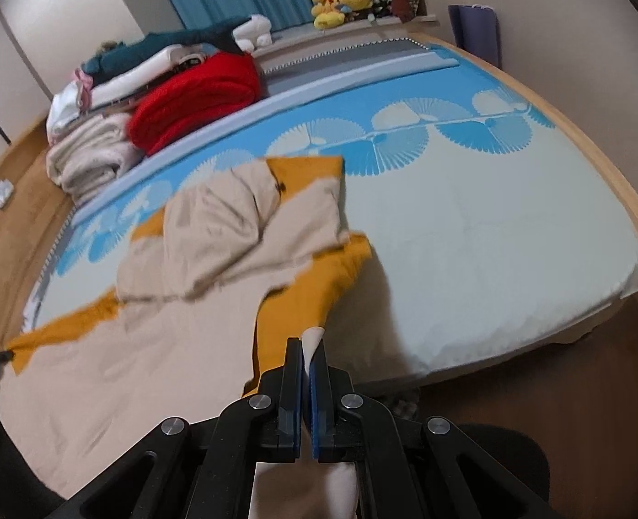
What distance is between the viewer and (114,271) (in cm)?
65.6

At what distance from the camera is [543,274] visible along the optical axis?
345 millimetres

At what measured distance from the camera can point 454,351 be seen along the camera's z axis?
0.34 metres

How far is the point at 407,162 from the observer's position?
552 mm

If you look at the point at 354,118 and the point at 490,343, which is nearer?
the point at 490,343

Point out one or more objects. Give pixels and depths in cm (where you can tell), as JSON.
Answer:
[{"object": "hem", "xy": [22, 351]}, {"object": "red blanket", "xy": [195, 97], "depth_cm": 86.9}]

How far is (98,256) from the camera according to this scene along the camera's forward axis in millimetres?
739

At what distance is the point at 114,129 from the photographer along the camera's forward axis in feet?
2.98

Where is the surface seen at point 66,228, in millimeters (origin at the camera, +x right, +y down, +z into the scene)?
(-1319, -183, 1040)

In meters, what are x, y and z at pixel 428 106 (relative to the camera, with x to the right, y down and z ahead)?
(0.309, -0.424, 0.663)

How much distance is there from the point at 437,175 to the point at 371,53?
97.6 centimetres

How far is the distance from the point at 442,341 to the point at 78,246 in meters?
1.27

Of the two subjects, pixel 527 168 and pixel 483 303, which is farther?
pixel 527 168

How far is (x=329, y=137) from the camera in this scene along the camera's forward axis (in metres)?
0.68

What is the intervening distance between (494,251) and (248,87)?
97.5 centimetres

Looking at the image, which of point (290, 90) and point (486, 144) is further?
point (290, 90)

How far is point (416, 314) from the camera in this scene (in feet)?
1.25

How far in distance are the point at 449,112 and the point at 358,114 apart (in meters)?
0.26
